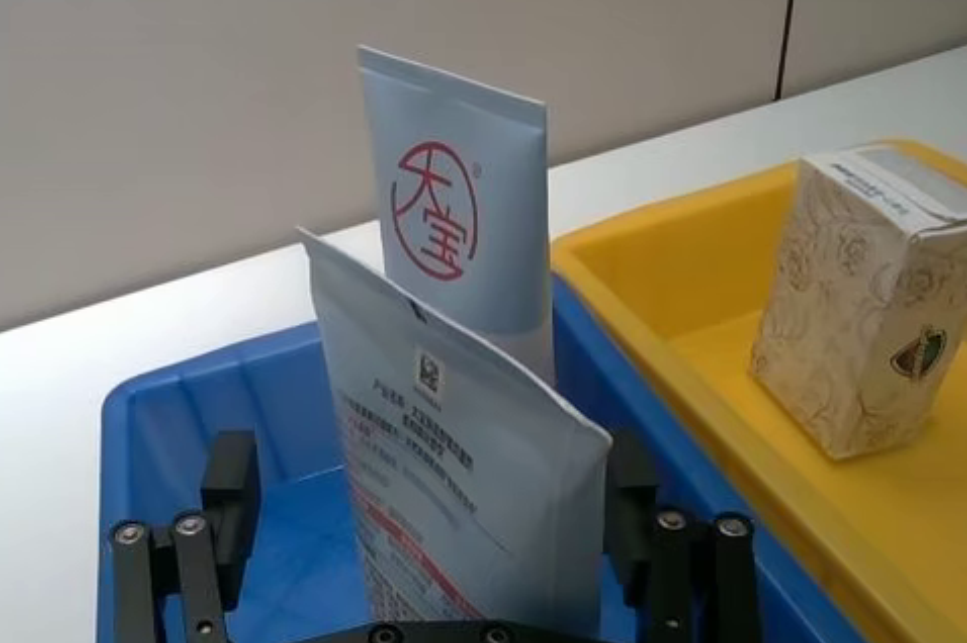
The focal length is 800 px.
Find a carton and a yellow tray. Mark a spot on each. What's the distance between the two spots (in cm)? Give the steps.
Carton: pixel (889, 251), depth ≈ 25.5 cm
Yellow tray: pixel (919, 534), depth ≈ 27.5 cm
Gap in the image plane ≈ 9.9 cm
Depth gap = 27.5 - 25.5 = 2.0 cm
Distance = √(gap in the image plane² + depth gap²) = √(9.9² + 2.0²) = 10.1 cm
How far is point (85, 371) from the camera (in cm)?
39.4
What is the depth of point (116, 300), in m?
0.441
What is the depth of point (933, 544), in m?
0.271
